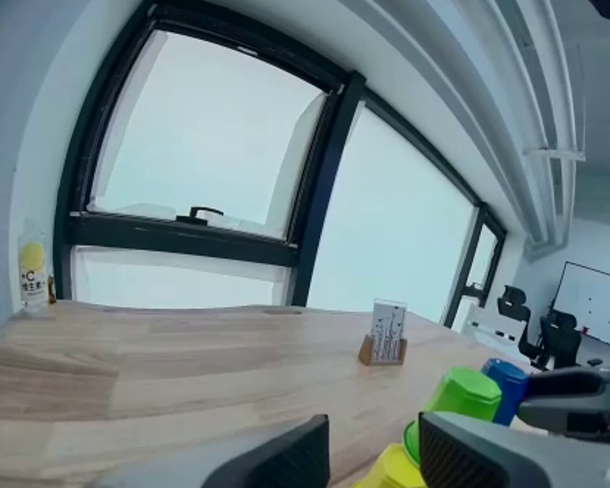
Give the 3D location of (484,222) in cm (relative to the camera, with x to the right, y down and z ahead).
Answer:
(166.6, -30.2, 172.3)

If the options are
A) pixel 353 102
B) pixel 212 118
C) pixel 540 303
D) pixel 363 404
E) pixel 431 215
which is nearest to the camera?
pixel 363 404

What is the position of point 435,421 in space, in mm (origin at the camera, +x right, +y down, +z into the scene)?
(50, 70, 60)

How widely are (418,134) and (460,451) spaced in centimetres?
151.6

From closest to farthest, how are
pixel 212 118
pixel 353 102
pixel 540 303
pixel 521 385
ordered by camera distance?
1. pixel 521 385
2. pixel 212 118
3. pixel 353 102
4. pixel 540 303

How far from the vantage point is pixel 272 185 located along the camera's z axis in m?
0.990

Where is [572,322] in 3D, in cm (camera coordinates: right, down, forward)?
(216.2, 50.0, 90.9)

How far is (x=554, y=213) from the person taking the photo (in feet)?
4.798

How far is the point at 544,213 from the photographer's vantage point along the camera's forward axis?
5.190 ft

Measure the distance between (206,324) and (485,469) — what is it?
548 mm

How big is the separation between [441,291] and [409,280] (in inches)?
21.12

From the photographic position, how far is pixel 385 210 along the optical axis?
1.252m

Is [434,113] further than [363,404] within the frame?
Yes

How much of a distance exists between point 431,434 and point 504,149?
6.235 feet

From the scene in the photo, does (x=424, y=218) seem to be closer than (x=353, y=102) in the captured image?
No

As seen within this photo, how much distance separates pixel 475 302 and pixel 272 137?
103.53 inches

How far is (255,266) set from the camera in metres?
0.948

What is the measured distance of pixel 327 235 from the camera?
3.638 feet

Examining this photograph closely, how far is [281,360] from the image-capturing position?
0.381 metres

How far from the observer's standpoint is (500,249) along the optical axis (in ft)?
6.829

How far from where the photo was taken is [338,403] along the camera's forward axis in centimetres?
27.3

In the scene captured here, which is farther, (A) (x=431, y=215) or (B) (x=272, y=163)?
(A) (x=431, y=215)

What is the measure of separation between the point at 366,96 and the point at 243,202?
0.774 m
